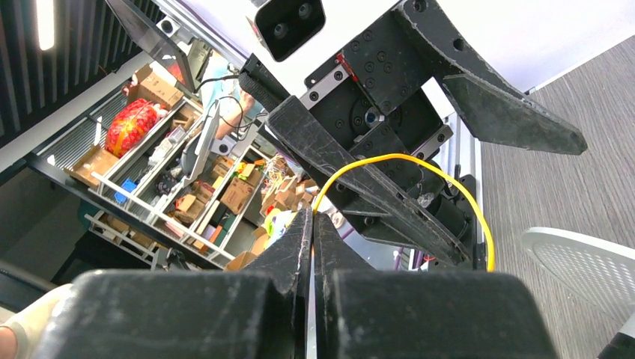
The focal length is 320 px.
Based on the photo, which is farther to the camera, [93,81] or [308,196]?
[93,81]

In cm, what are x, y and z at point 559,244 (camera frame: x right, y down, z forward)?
(11.5, 3.0, 15.3)

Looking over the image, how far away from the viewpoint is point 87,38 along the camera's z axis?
316.7 cm

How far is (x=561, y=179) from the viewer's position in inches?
14.98

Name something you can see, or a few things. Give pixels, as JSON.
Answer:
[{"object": "yellow cable", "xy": [403, 158]}]

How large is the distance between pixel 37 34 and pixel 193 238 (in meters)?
2.191

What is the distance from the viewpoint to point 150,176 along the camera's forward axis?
135.82 inches

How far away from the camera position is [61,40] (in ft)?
9.382

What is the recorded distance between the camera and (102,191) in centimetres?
334.5

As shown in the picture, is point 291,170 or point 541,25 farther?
point 291,170

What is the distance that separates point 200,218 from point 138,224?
643 millimetres

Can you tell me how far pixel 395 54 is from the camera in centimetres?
19.7

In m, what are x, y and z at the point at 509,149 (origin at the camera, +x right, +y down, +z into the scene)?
(0.285, -0.047, 0.483)

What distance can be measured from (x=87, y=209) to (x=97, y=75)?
156.4 cm

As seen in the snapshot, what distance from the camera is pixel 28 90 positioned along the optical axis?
2901 mm

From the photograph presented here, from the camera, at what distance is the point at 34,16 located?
2347 millimetres

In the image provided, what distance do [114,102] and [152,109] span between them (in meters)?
0.565

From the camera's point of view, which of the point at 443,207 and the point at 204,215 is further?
the point at 204,215
